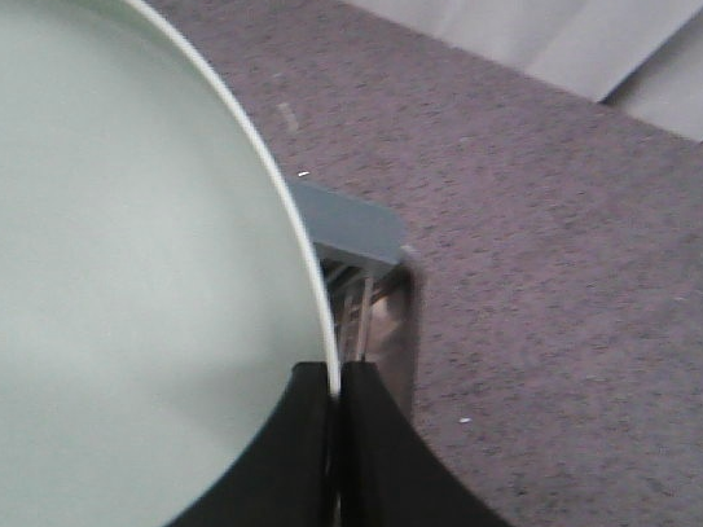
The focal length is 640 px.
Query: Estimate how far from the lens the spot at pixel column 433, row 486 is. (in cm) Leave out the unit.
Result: 7.8
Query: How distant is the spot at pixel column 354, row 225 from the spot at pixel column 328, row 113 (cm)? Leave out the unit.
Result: 8.3
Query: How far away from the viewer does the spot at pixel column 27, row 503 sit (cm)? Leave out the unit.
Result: 15.5
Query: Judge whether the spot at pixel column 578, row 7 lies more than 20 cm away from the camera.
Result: Yes.
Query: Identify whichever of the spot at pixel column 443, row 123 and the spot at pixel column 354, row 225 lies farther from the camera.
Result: spot at pixel column 443, row 123
